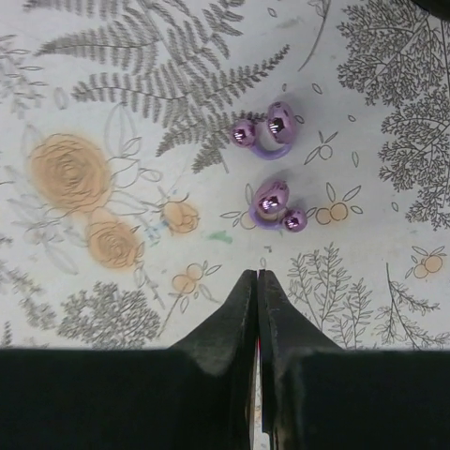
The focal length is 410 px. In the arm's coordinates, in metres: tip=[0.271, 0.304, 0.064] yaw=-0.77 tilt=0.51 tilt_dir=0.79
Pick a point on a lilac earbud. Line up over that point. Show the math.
Lilac earbud: pixel (269, 202)
Spot straight below the gripper: (259, 221)
Offset right in the image ≈ 0.005 m
Offset up in the image ≈ 0.013 m
Image right, in the arm's axes = (cos(yaw), sin(yaw)) = (cos(-0.77), sin(-0.77)) = (0.718, -0.696)
Image up, in the arm's axes = (-sin(yaw), cos(yaw)) = (0.696, 0.718)
Move = offset right × image right + offset up × image up = 0.005 × (0.718, -0.696) + 0.013 × (0.696, 0.718) = (0.013, 0.006) m
Goal = tip + move = (0.271, 0.304) + (0.013, 0.006) = (0.284, 0.310) m
Distance to move = √(0.013² + 0.006²) = 0.014 m
Lined up already (within 0.02 m)? 0.014 < 0.02, so yes
